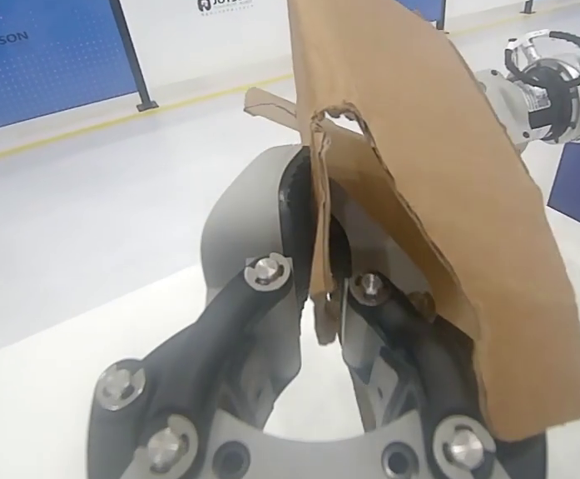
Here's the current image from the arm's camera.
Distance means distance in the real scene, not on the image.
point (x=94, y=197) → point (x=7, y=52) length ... 1.20 m
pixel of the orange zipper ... not visible
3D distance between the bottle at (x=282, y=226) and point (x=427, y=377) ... not in the image
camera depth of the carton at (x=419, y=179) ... 0.08 m
